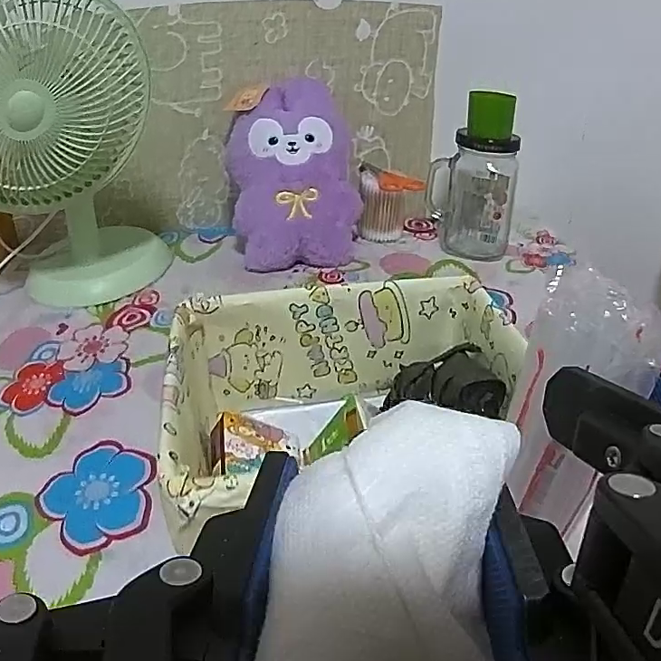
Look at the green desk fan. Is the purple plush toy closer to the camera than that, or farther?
farther
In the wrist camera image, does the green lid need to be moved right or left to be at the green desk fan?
left
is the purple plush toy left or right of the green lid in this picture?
left
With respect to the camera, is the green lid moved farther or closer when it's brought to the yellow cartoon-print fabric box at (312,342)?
closer
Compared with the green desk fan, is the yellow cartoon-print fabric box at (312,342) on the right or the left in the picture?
right
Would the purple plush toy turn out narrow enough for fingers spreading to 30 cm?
Yes
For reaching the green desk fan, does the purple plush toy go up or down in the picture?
up
